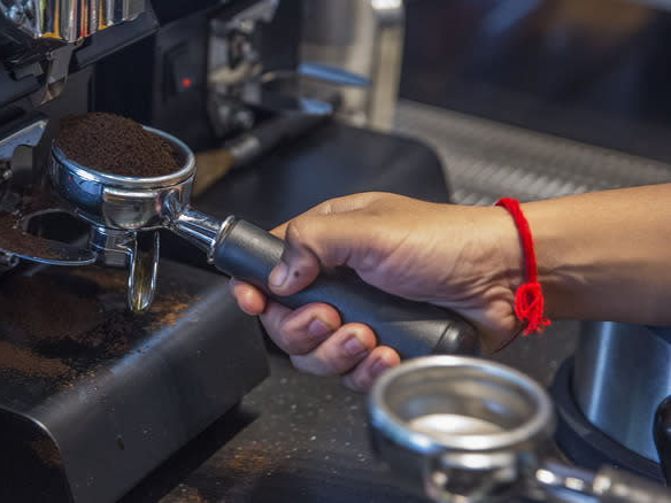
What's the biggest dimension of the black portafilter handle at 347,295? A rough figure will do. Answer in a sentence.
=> It measures roughly 0.13 m.
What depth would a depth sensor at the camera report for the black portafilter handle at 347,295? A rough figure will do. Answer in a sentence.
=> That's 0.68 m.
